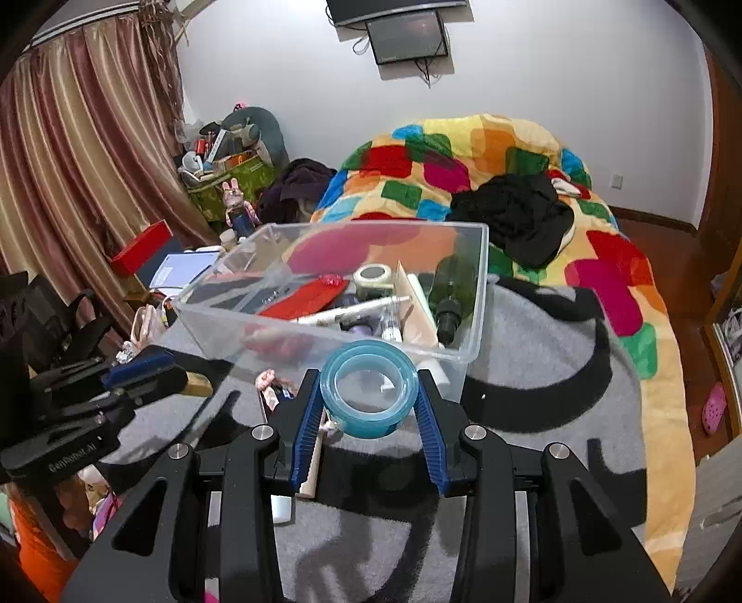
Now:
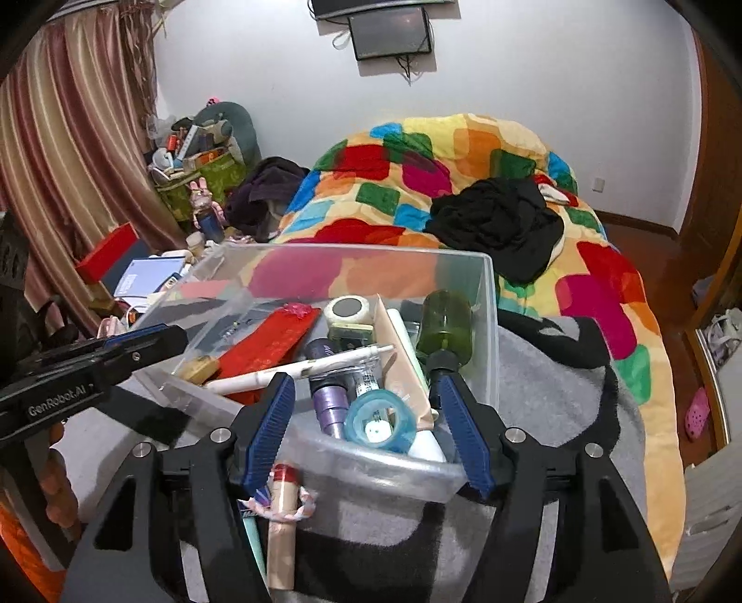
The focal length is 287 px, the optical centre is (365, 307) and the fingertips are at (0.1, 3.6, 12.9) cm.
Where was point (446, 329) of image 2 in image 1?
[453, 284]
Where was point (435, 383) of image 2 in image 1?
[442, 322]
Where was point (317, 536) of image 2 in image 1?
[341, 450]
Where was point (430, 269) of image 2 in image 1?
[440, 239]
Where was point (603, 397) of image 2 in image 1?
[597, 349]
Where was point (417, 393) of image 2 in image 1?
[428, 331]
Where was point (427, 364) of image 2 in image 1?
[437, 310]
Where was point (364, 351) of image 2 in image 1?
[387, 300]
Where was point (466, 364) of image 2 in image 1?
[470, 315]
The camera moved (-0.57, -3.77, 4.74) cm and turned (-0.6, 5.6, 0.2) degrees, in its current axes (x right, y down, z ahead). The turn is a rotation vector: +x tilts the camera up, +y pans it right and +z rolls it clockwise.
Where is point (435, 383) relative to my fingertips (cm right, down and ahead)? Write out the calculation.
In image 1: (442, 322)
Lens distortion: small
Without the rotation = (442, 322) rotated by (0.6, -5.6, -0.2) degrees = (413, 318)
Parallax in y = 318 − 383 = -65 px
Pixels from centre = 318 − 307 = 11 px
Depth = (focal length × move down − pixels from centre × move ahead) ÷ parallax = (287 × (-3.77) − 11 × 4.74) ÷ (-65) = (-1081.99 − 52.14) ÷ (-65) = -1134.13 ÷ (-65) = 17.4 cm
Right of the camera ≈ 4.5 cm
Down from the camera ≈ 4.8 cm
Offset = (right, down, depth) − fingertips = (4.5, 4.8, 17.4) − (0.1, 3.6, 12.9) = (4.4, 1.2, 4.5) cm
Between the fingers? no
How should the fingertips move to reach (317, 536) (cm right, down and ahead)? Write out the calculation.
In image 1: (341, 450)
Lens distortion: too large to triangulate
Depth by eye ≈ 12.3 cm
Right of the camera ≈ -2.7 cm
Down from the camera ≈ 13.0 cm
Offset = (right, down, depth) − fingertips = (-2.7, 13.0, 12.3) − (0.1, 3.6, 12.9) = (-2.8, 9.4, -0.6) cm
Between the fingers? no
